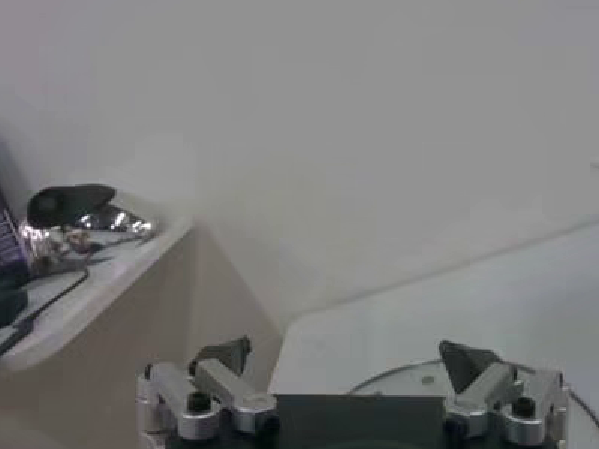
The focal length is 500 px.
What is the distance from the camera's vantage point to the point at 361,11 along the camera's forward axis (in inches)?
24.39

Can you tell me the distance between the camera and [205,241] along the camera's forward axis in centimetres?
74.8

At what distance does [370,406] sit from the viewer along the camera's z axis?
0.17 m

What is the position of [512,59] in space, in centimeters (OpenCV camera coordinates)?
(26.7, -20.6, 60.5)

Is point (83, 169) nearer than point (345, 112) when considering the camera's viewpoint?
No

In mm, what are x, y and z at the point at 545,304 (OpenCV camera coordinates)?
(276, 89, 534)

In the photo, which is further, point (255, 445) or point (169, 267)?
point (169, 267)

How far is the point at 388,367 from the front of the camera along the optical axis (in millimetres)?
542

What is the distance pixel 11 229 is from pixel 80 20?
0.31m

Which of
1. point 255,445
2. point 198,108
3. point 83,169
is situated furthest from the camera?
point 83,169

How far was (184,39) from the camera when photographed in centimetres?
66.7

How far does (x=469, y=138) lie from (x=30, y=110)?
0.62 metres

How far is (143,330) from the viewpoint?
0.81m

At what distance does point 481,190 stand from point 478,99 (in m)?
0.12

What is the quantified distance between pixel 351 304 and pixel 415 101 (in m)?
0.30

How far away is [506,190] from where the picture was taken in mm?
651

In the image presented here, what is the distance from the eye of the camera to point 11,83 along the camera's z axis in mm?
726

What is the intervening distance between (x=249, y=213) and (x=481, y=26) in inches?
15.51

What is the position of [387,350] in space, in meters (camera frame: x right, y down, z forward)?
(0.104, 0.149, 0.574)

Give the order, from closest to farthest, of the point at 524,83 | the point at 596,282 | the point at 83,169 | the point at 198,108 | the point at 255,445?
the point at 255,445 → the point at 596,282 → the point at 524,83 → the point at 198,108 → the point at 83,169

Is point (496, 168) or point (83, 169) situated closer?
point (496, 168)

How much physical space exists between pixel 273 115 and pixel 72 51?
29.1 cm

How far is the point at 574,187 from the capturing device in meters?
0.64
